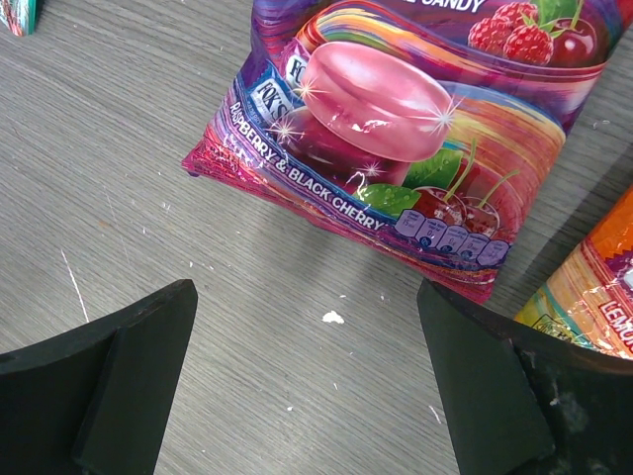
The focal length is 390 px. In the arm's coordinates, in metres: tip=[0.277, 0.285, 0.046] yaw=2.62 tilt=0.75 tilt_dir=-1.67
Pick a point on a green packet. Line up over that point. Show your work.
Green packet: at (21, 27)
Spot straight below the gripper: (333, 266)
Offset right in the image ~ -0.169 m
Offset up in the image ~ 0.118 m
Image right, in the arm's axes = (cos(yaw), sin(yaw)) = (cos(2.62), sin(2.62)) = (-0.867, 0.498)
Image up, in the arm's axes = (-sin(yaw), cos(yaw)) = (-0.498, -0.867)
Move = offset right * image right + offset up * image up = -0.169 * (-0.867, 0.498) + 0.118 * (-0.498, -0.867) = (0.088, -0.186) m
Target = tip + move = (0.277, 0.285) + (0.088, -0.186) = (0.365, 0.099) m
Length of the move = sqrt(0.088**2 + (-0.186)**2) = 0.206 m
Lined up before the move (within 0.02 m)? 0.206 >= 0.02, so no
